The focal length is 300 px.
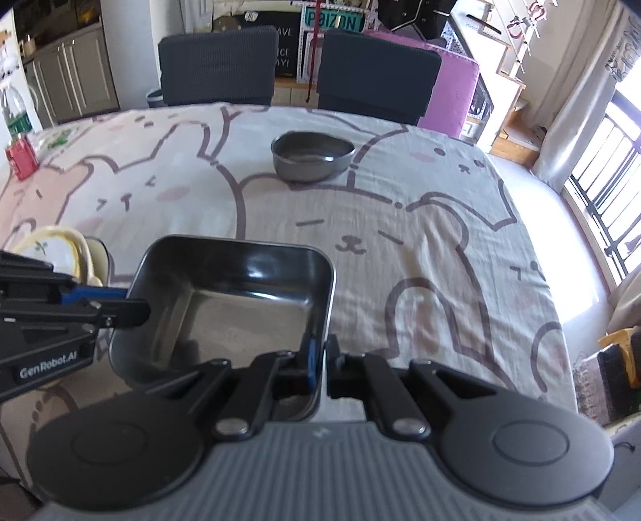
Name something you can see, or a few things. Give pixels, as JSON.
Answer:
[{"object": "red can", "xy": [22, 161]}]

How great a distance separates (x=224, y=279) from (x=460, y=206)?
14.65 inches

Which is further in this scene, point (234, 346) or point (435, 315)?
point (435, 315)

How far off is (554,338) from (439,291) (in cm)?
19.1

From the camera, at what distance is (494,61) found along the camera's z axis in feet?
4.548

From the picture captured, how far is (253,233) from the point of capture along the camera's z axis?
1.143 feet

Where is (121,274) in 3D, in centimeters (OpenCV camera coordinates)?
(-23.4, 0.3, 29.6)

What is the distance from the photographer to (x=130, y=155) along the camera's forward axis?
41.6 cm

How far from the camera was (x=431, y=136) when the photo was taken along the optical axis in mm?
530

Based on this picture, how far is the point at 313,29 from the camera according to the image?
1.387 metres

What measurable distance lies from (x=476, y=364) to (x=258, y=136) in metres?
0.468

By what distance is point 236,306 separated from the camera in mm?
206

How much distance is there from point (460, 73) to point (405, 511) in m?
1.987

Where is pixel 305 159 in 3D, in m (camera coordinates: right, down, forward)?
(-0.021, -0.167, 0.421)

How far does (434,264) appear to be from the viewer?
35.1 cm

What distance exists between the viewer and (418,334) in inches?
11.69

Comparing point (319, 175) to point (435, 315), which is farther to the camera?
point (319, 175)

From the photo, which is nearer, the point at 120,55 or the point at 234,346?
the point at 234,346
